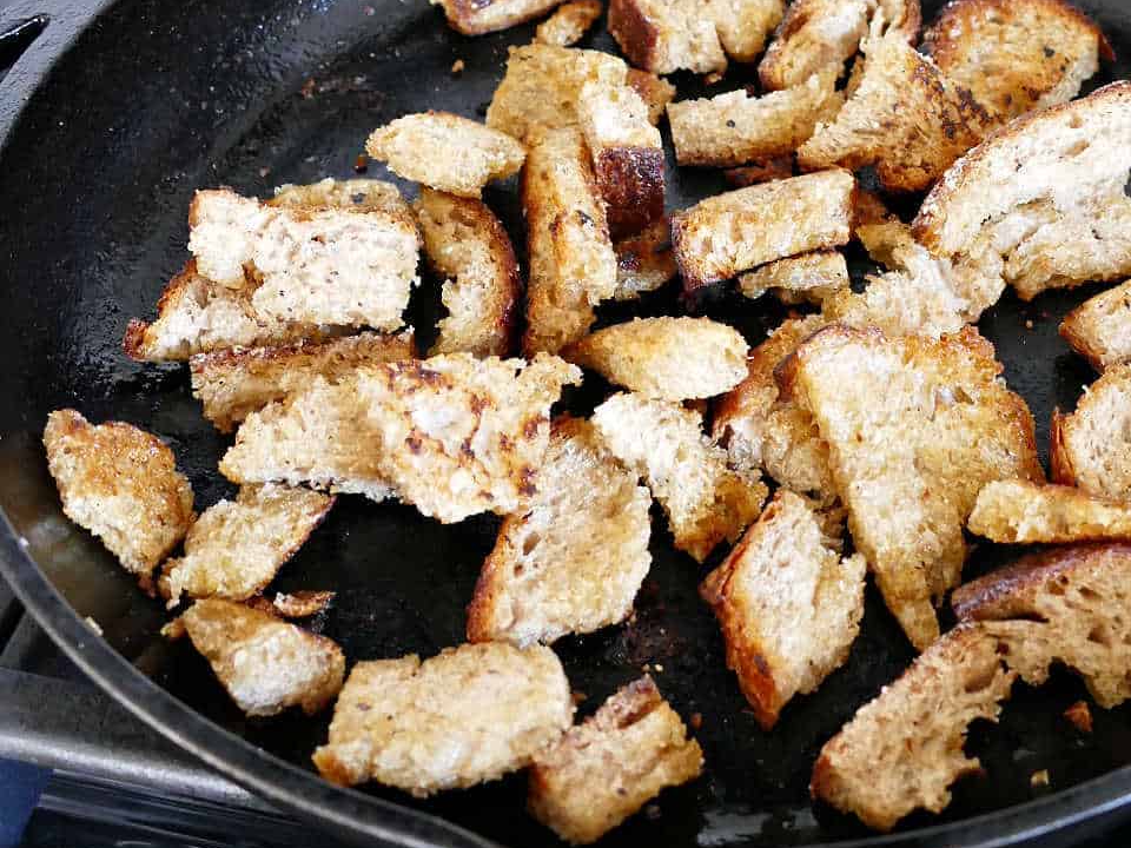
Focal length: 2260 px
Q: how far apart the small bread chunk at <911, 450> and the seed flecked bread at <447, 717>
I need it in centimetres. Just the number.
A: 11.6
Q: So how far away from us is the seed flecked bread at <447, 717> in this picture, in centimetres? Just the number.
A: 43.5
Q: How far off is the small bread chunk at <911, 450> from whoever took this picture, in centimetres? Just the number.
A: 48.3
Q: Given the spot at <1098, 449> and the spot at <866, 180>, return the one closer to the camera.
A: spot at <1098, 449>
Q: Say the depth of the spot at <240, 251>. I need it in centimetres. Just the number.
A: 50.9
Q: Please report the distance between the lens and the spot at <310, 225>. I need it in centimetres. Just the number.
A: 50.7
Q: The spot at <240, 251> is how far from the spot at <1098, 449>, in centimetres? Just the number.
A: 19.6
